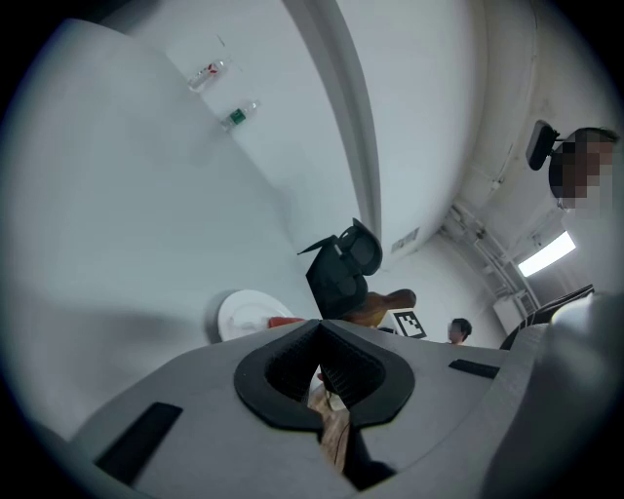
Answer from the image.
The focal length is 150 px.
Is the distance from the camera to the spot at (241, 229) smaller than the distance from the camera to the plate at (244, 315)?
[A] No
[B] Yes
A
